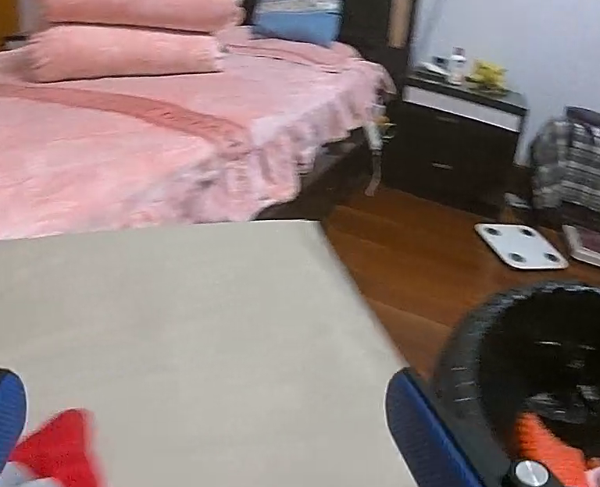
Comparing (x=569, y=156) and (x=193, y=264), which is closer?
(x=193, y=264)

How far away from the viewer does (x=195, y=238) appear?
0.465m

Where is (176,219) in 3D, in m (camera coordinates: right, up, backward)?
(-0.218, 0.043, -0.831)

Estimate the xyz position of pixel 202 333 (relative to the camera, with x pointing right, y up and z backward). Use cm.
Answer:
(-7.1, -6.7, -34.7)

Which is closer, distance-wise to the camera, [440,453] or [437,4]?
[440,453]

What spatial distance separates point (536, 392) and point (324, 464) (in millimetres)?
308

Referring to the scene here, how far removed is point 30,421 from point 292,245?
0.299 metres

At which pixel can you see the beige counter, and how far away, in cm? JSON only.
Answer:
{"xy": [126, 330], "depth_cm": 33.6}

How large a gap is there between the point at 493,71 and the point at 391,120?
0.516 meters

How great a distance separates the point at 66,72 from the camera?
1.215 metres

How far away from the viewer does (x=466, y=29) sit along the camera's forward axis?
191.9cm

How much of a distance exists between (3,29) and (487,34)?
3209 millimetres

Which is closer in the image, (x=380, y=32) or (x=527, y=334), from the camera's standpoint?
(x=527, y=334)

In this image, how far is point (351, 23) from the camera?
2.031 metres

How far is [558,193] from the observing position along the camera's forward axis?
1762mm

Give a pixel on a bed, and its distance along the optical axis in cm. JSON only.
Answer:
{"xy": [48, 158], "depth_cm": 73.0}

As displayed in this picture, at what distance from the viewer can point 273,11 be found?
1957 mm

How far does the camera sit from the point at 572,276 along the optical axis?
5.028 feet

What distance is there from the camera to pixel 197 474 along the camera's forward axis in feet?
0.796
